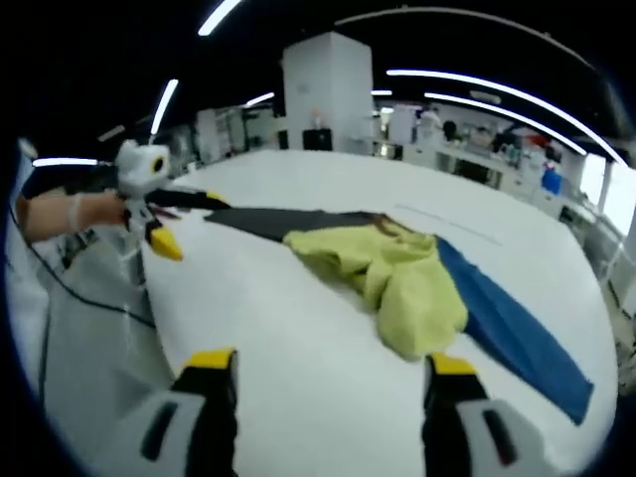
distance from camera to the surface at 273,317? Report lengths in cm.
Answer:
24.5 centimetres
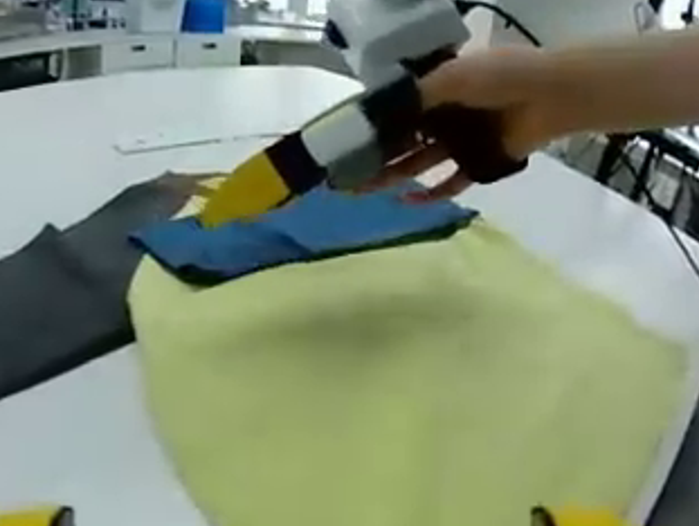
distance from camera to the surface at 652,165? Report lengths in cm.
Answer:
180.3 centimetres
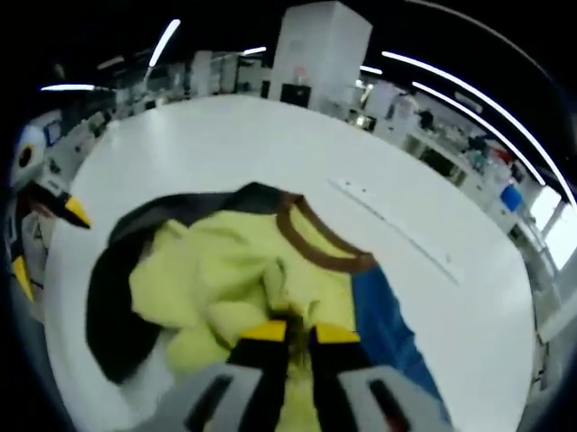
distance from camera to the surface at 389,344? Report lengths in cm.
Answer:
14.3 centimetres
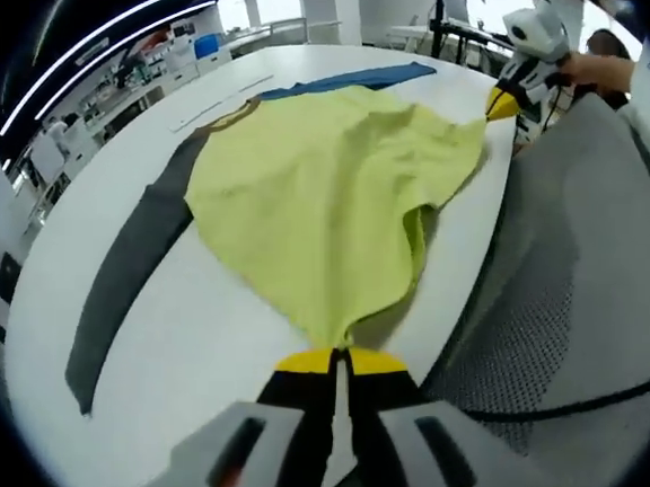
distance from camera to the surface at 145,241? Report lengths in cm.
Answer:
22.7 centimetres
